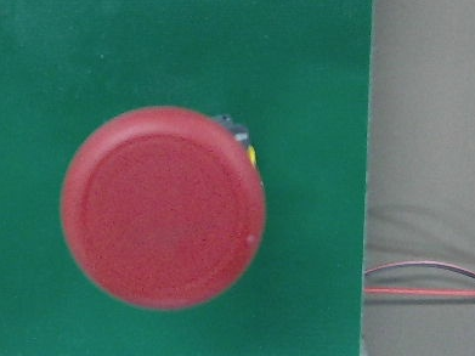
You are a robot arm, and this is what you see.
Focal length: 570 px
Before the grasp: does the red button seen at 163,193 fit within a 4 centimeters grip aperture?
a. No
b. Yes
a
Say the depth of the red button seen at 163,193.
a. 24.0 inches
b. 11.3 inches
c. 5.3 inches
c
